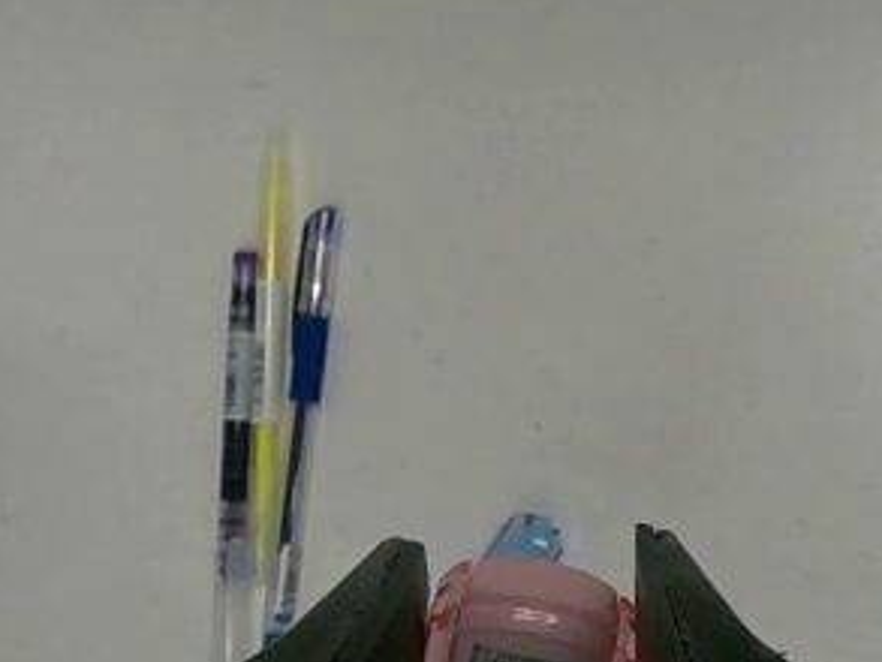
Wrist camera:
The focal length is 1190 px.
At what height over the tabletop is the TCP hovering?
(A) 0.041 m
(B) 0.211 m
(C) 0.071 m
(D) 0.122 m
(B)
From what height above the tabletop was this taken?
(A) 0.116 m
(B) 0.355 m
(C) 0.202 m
(B)
